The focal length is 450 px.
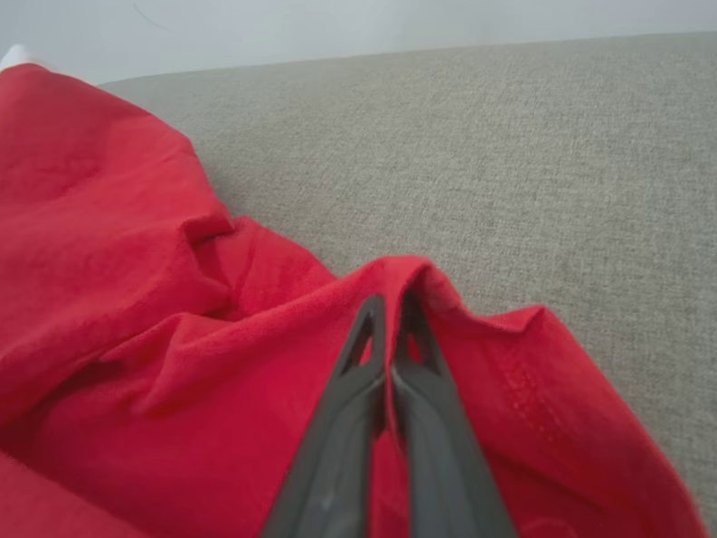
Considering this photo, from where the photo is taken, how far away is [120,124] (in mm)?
215

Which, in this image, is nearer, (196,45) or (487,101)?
(487,101)

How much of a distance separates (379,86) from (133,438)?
0.751ft

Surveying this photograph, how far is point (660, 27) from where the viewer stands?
36.6cm

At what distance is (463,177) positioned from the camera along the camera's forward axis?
0.598 feet

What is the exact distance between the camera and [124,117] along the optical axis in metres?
0.218

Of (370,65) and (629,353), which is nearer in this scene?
(629,353)

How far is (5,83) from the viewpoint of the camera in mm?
195

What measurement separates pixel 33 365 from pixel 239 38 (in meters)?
0.528

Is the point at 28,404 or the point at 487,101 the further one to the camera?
the point at 487,101

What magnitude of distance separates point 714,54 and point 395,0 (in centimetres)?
33.5

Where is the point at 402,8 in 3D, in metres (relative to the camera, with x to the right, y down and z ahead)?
(0.046, -0.264, 0.462)

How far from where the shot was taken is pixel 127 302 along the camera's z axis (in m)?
0.147

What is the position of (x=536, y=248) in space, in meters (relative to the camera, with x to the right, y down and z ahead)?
(0.060, -0.007, 0.146)

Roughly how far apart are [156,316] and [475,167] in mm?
132

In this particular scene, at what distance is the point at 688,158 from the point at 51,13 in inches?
31.13

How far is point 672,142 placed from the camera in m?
0.160

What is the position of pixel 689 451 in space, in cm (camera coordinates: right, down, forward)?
(7.7, 4.2, 9.2)

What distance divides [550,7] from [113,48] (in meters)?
0.572

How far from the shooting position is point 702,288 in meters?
0.117

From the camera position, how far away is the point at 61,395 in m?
0.146

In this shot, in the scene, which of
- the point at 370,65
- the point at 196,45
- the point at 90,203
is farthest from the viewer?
the point at 196,45

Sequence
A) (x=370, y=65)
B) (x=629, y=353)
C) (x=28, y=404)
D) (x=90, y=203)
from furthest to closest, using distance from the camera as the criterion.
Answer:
(x=370, y=65) → (x=90, y=203) → (x=28, y=404) → (x=629, y=353)
